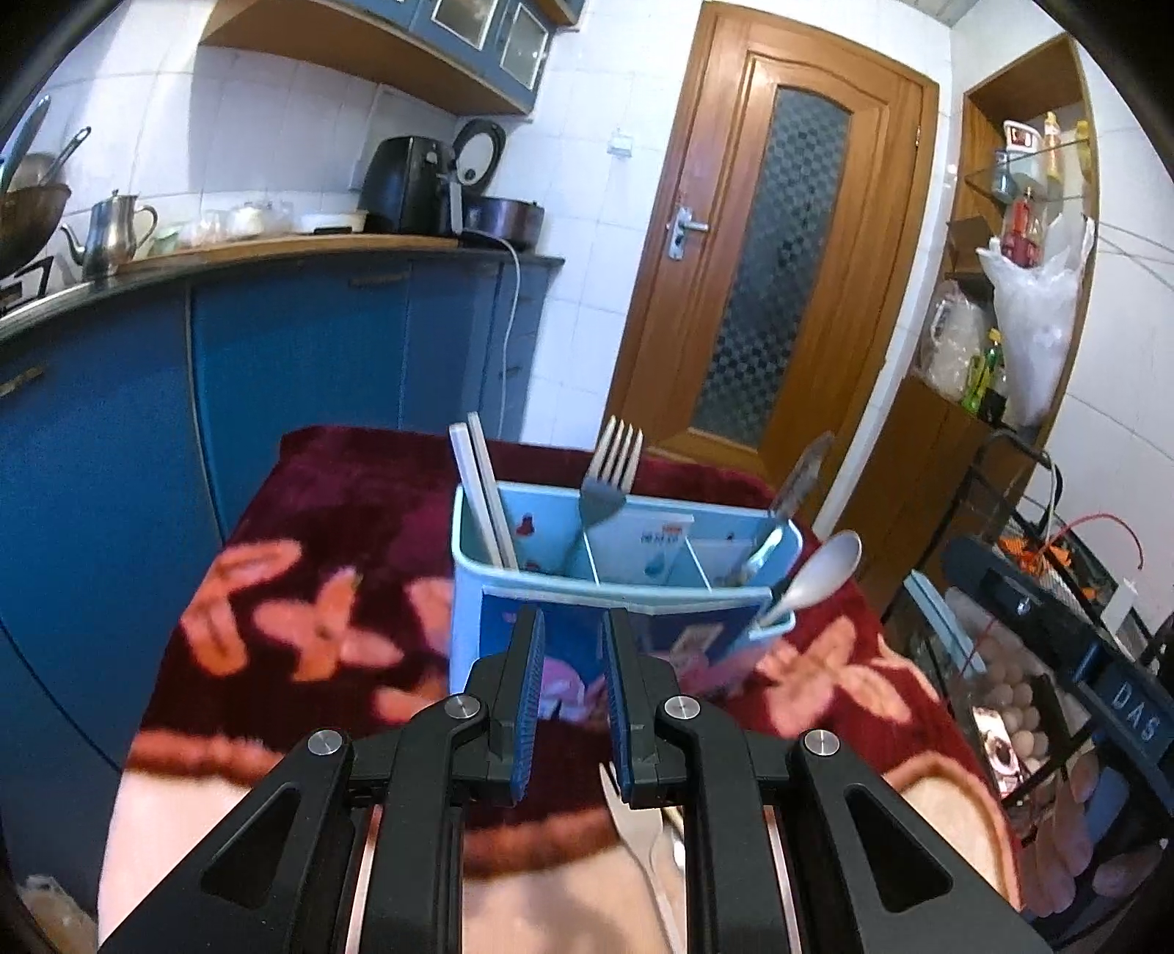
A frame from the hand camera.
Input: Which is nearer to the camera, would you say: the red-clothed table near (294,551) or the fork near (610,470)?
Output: The fork is nearer the lens.
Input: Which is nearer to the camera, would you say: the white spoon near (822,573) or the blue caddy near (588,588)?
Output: The blue caddy is nearer the lens.
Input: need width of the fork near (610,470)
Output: My estimate is 2.5 cm.
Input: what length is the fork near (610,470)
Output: I'd guess 5.8 cm.
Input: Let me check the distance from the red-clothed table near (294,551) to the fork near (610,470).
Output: About 23.9 cm.
